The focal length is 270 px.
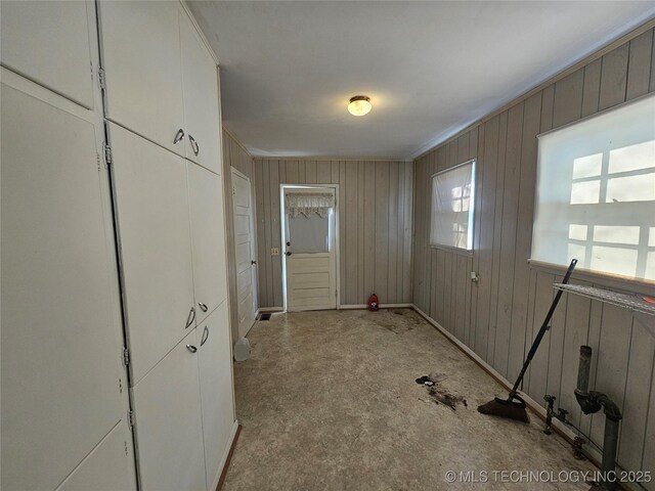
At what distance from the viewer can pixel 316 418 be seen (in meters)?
2.04

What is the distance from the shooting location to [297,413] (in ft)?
6.88

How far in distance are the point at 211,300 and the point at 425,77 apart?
2061 mm

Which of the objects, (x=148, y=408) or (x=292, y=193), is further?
(x=292, y=193)

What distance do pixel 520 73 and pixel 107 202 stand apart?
2500 millimetres

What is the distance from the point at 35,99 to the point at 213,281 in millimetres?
1119

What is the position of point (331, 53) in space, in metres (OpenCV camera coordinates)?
(0.02, -1.17, 1.61)

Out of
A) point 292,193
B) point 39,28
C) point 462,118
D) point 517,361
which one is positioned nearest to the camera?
point 39,28

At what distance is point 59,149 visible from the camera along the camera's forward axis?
1.96 ft

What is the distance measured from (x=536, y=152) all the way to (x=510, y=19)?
106 cm

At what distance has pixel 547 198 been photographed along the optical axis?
6.47ft

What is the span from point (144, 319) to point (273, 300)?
369 cm

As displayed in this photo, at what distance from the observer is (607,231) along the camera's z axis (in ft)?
5.21

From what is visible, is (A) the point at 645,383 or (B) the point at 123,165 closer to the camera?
(B) the point at 123,165

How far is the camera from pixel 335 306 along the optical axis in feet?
15.1

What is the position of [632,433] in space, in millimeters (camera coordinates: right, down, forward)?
(1660, 1021, 1442)

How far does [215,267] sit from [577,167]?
2428mm

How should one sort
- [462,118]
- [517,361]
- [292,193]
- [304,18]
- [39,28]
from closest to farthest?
[39,28]
[304,18]
[517,361]
[462,118]
[292,193]

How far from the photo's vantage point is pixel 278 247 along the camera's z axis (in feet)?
14.5

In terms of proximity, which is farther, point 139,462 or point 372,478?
point 372,478

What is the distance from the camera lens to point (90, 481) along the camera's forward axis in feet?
2.16

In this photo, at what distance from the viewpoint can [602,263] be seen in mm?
1613

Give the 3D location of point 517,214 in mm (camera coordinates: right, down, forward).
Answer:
(1597, -263, 2232)
